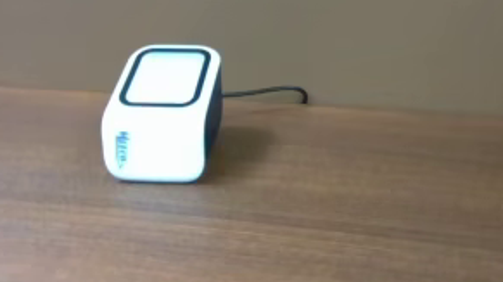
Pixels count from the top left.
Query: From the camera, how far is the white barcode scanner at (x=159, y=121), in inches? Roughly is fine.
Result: approx. 19 in
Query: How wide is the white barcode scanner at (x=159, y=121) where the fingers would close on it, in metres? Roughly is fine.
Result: approx. 0.10 m
